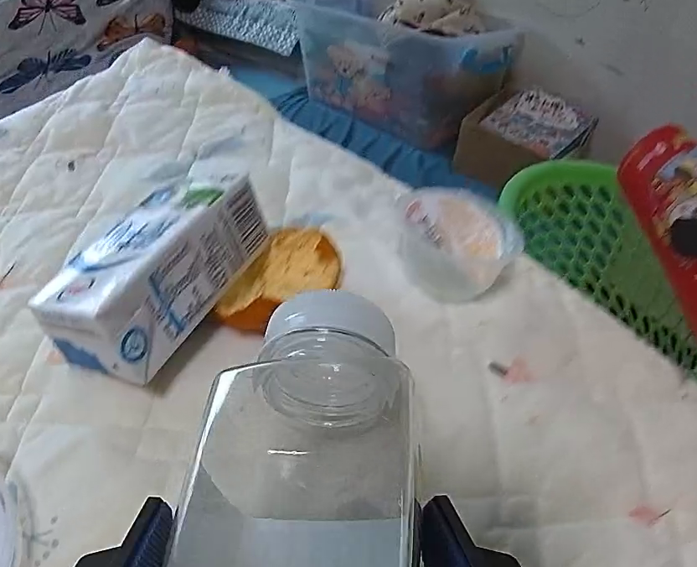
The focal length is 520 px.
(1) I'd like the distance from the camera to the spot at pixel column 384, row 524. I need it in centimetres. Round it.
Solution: Approx. 10 cm.
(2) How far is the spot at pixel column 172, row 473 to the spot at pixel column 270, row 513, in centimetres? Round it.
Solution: Approx. 11 cm.
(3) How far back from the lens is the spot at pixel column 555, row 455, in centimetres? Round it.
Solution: Approx. 21 cm.
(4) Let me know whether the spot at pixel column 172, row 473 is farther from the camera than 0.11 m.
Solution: Yep.
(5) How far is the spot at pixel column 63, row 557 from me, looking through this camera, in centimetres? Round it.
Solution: Approx. 16 cm.
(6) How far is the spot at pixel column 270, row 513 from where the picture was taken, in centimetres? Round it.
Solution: Approx. 10 cm.
